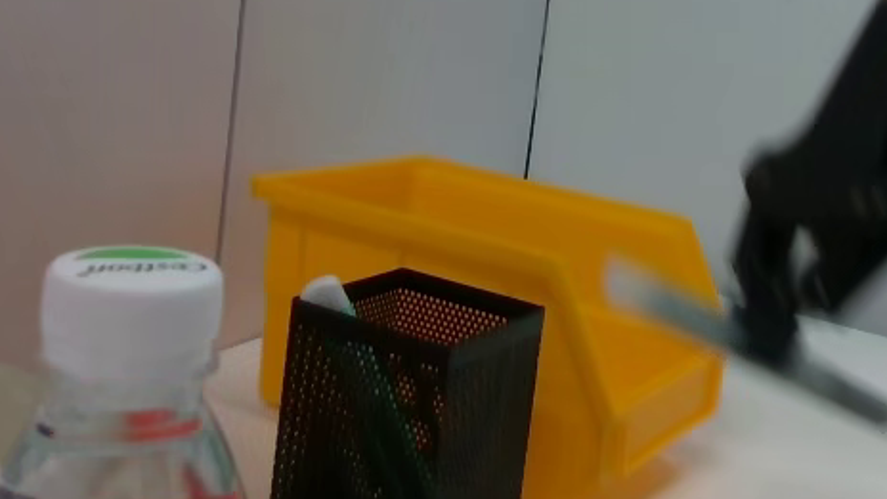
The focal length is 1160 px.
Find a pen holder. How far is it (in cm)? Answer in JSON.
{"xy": [406, 398], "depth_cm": 41.3}
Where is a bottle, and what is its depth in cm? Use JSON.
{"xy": [121, 467], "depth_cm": 21.8}
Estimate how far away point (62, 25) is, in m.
0.543
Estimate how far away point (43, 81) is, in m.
0.539
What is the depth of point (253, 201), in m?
0.685
